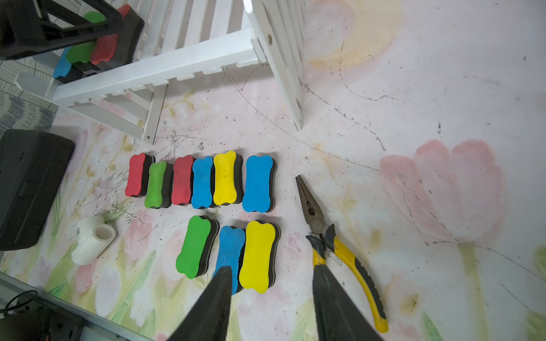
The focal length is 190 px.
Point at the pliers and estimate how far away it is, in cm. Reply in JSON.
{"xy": [348, 260], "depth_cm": 19.7}
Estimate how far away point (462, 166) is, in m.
0.195
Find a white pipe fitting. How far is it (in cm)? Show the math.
Pixel: (91, 238)
Endpoints: (77, 230), (101, 252)
Apparent size = √((101 - 77)² + (252 - 230)²) = 33 px
Physical size ≈ 5.2 cm
Distance = focal length · physical size / apparent size = 190 · 5.2 / 33 = 29.9 cm
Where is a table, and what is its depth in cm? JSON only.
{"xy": [428, 88], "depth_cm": 22.5}
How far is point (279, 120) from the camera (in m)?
0.284
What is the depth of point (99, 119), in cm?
28.7
